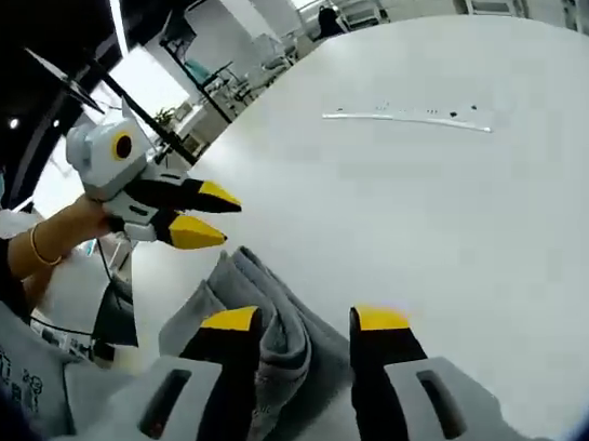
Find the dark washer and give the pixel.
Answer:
not found
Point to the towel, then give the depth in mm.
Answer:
[270, 306], 180 mm
